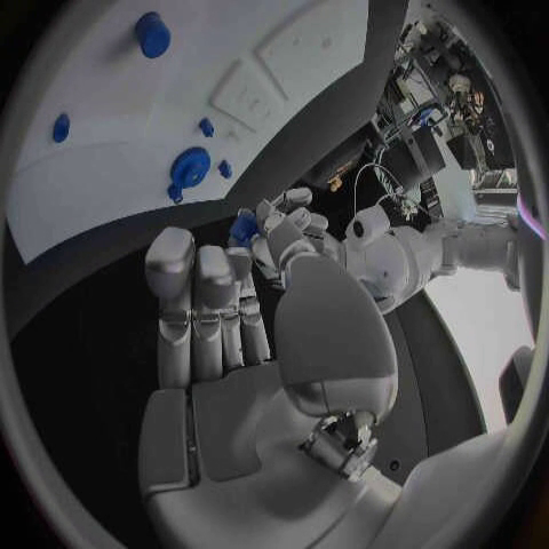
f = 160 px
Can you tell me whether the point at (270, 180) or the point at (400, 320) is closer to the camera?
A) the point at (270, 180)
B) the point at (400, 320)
A
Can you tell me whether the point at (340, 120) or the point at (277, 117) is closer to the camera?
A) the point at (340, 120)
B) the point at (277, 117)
B
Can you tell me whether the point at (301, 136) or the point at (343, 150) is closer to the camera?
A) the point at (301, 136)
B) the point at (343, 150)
A
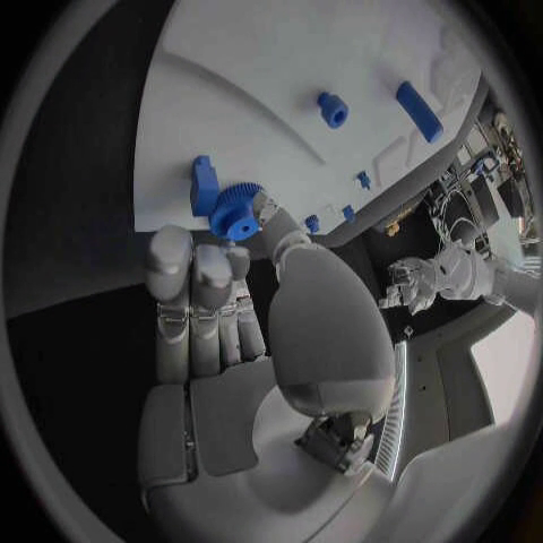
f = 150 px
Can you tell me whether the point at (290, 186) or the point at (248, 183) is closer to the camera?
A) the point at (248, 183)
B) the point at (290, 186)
A
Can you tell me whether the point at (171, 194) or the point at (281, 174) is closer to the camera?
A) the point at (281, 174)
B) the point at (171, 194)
B
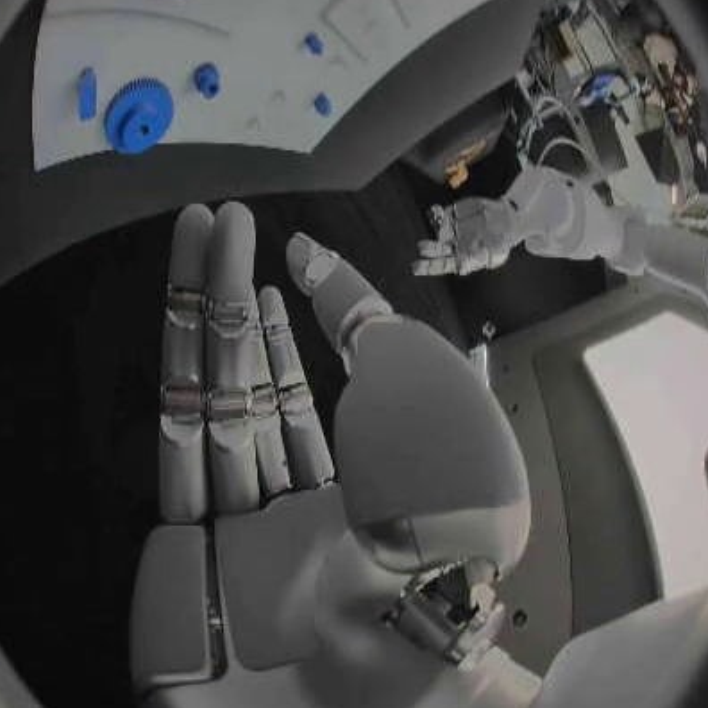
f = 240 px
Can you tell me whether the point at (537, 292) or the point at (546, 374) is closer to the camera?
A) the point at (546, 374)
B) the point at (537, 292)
A
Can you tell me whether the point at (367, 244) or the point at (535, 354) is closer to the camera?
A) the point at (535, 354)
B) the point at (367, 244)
B
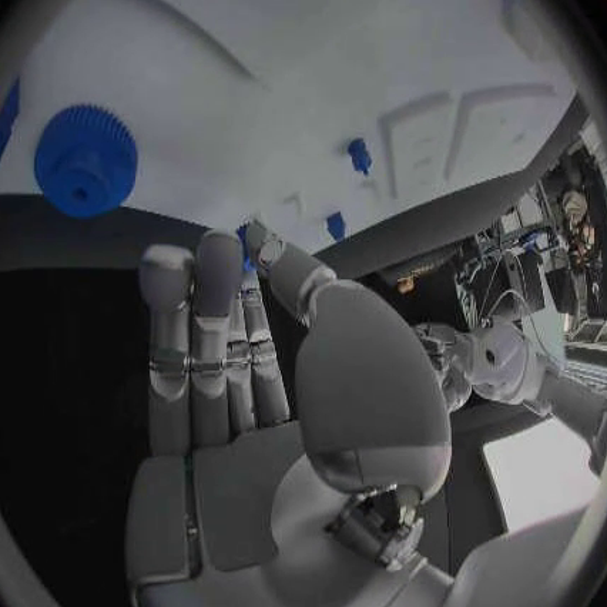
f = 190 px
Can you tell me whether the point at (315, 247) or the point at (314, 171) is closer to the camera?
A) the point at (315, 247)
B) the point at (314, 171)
B
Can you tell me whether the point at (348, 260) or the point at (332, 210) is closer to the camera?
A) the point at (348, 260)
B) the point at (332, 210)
B
